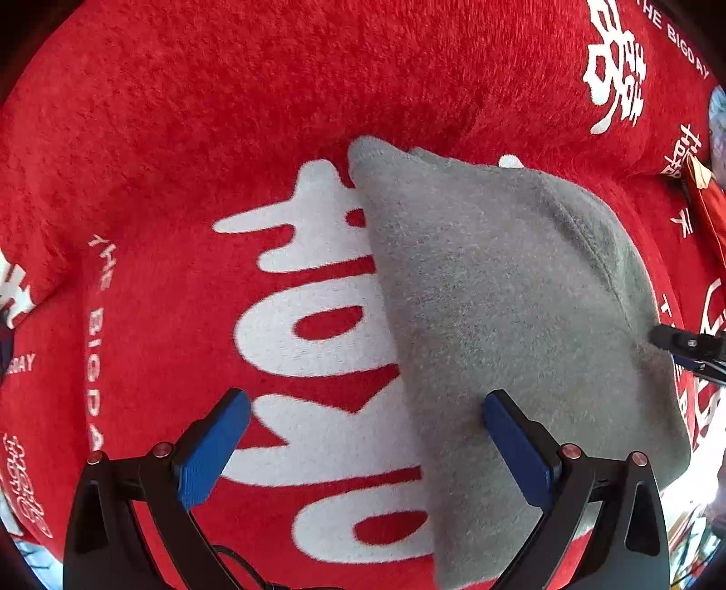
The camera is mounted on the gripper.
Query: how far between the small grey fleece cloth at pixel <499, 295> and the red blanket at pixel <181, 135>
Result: Approximately 9.4 in
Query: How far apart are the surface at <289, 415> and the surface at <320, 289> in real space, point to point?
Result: Approximately 3.4 in
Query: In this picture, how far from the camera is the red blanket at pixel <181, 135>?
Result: Approximately 5.6 in
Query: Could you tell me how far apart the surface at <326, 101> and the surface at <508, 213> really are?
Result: Approximately 6.0 in
